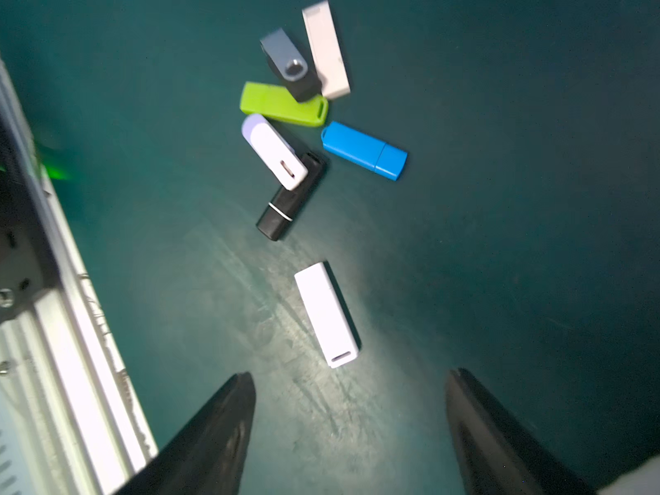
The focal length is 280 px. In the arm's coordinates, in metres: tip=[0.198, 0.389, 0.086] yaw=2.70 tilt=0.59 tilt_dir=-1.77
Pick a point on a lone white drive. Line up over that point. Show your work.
Lone white drive: at (326, 314)
Spot straight below the gripper: (364, 342)
Offset right in the image ≈ -0.023 m
Offset up in the image ≈ 0.016 m
Image right, in the arm's axes = (cos(yaw), sin(yaw)) = (cos(2.70), sin(2.70)) = (-0.904, 0.427)
Image up, in the arm's axes = (-sin(yaw), cos(yaw)) = (-0.427, -0.904)
Move = offset right * image right + offset up * image up = -0.023 * (-0.904, 0.427) + 0.016 * (-0.427, -0.904) = (0.014, -0.024) m
Target = tip + move = (0.198, 0.389) + (0.014, -0.024) = (0.212, 0.365) m
Distance to move = sqrt(0.014^2 + (-0.024)^2) = 0.028 m
Lined up already (within 0.02 m)? 0.028 >= 0.02, so no
